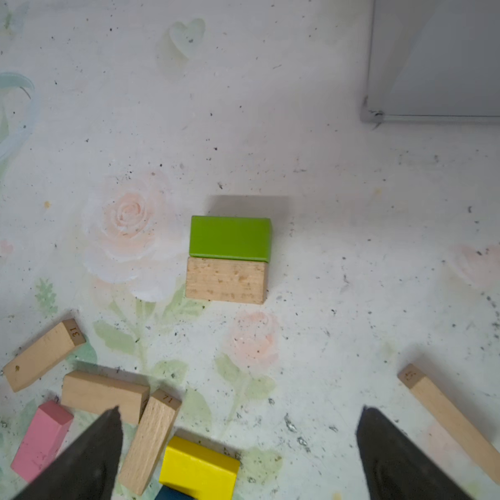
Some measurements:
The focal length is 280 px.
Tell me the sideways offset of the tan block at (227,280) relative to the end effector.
Left: 8mm.
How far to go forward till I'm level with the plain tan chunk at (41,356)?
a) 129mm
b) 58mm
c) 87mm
a
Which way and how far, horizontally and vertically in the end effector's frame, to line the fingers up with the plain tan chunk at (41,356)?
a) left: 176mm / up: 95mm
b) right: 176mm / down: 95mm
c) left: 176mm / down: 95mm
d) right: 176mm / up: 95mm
c
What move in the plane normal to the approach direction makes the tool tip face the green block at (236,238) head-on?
Left: 1mm / up: 9mm.
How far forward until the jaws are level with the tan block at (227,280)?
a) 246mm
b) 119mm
b
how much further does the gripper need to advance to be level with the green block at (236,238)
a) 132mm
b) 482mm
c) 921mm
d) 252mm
a
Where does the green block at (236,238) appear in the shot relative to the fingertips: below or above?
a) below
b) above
b
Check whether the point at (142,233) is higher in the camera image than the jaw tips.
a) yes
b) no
a
